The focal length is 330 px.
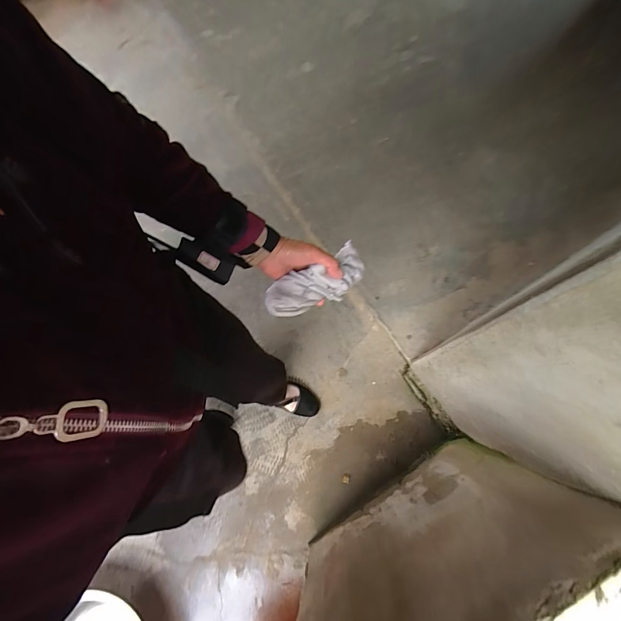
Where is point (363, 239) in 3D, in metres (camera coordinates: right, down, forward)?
(0.202, -0.269, 1.238)

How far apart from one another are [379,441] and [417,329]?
39.0 centimetres

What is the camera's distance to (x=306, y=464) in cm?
106.7

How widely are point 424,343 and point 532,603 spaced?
0.760m

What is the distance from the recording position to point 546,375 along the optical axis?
450mm

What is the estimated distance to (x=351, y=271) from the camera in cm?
48.6

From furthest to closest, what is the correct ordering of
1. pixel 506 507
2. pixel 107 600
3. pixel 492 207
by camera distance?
pixel 492 207 → pixel 107 600 → pixel 506 507

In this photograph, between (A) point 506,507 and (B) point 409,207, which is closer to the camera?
(A) point 506,507

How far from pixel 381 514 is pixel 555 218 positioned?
118.2 cm

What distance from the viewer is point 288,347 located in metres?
1.149

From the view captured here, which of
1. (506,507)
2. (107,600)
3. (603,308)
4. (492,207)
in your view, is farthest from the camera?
(492,207)

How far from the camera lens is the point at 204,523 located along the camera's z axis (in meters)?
1.042

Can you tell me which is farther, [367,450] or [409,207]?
[409,207]

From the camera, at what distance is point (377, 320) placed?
1.149 m

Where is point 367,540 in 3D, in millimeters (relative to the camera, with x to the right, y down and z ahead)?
(141, 567, 806)

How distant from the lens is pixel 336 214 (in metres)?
1.262

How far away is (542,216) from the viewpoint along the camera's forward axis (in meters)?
1.219

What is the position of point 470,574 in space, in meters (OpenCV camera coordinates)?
(0.251, 0.413, 0.512)

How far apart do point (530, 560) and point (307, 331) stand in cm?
82.4

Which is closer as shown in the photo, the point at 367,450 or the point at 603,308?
the point at 603,308

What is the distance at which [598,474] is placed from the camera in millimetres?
474

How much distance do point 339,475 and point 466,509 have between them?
451 millimetres

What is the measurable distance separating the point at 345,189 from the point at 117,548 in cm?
145.9
